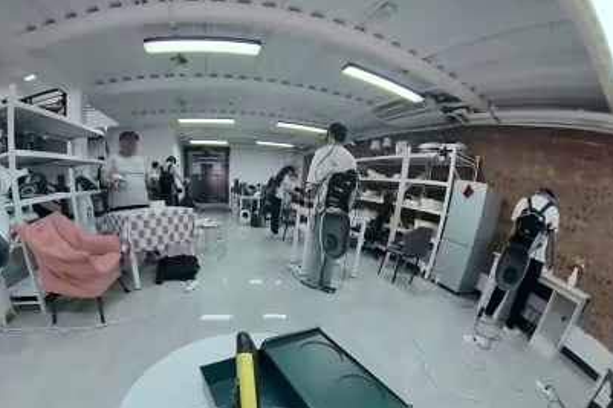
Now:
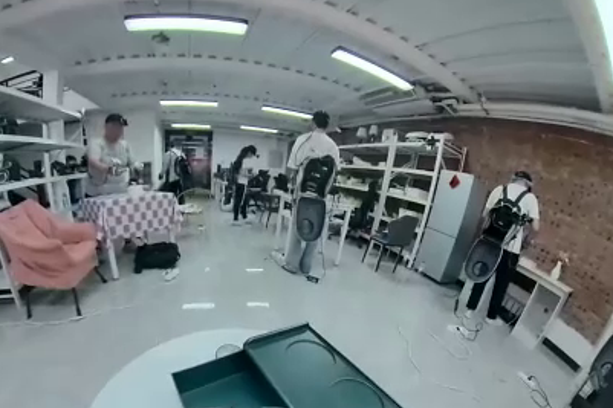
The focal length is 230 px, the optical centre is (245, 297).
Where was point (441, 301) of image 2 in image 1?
[458, 312]
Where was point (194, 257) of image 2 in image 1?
[213, 269]
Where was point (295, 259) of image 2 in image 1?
[316, 272]
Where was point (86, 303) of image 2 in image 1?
[109, 311]
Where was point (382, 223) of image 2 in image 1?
[398, 235]
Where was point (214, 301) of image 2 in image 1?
[232, 312]
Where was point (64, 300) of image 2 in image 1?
[89, 307]
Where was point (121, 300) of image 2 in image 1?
[143, 309]
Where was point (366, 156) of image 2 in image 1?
[380, 168]
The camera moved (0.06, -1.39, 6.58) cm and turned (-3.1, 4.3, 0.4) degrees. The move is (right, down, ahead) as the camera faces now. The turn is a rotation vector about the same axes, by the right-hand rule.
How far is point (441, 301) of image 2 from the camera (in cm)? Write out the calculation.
Same point in image 1: (458, 312)
Lens distortion: too large to triangulate
Depth ≈ 234.0 cm
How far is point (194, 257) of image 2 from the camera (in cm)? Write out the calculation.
Same point in image 1: (213, 269)
Lens distortion: small
With the camera's turn undone = (213, 269) rotated by (3.1, -4.3, -0.4) degrees = (195, 256)
Disparity in x = 195 - 194 = 1 px, too small to triangulate
Depth ≈ 294.8 cm
